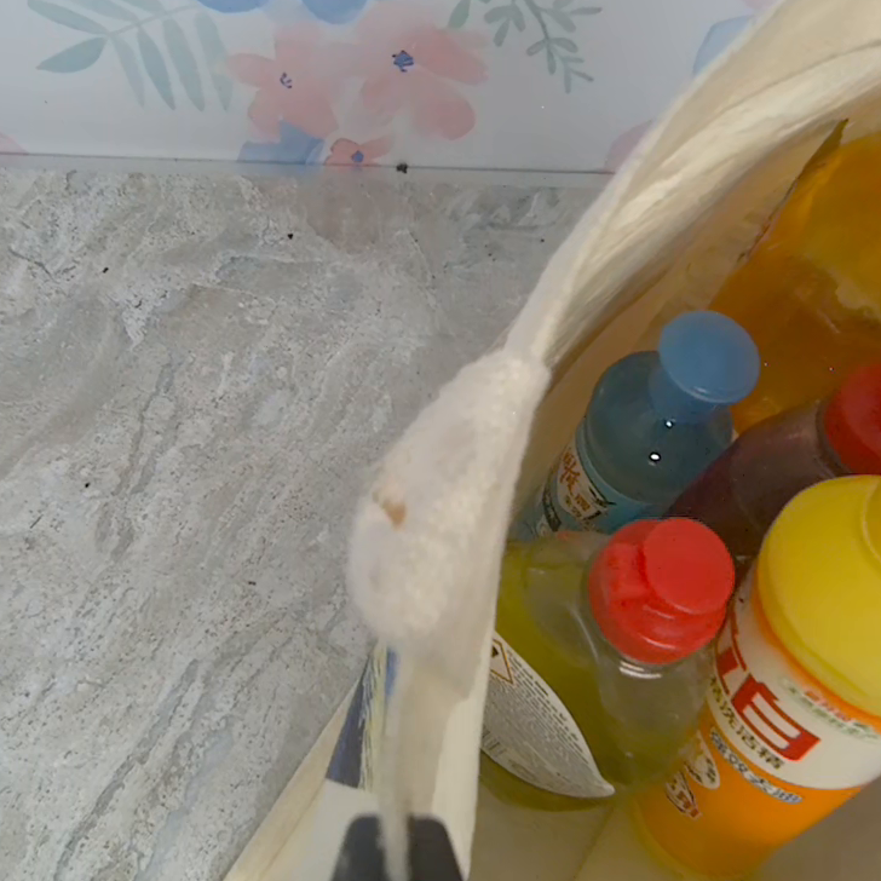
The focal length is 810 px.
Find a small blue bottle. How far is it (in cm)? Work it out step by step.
Position in the image: (652, 429)
Edges: (592, 397), (684, 488)
Size in the image = √((684 - 592)² + (488 - 397)²) = 129 px
Real size ≈ 4.2 cm
Distance from the camera = focal length × real size / size in the image = 810 × 4.2 / 129 = 26.4 cm
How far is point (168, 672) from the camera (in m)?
0.352
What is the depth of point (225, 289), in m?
0.443
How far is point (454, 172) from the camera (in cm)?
49.7
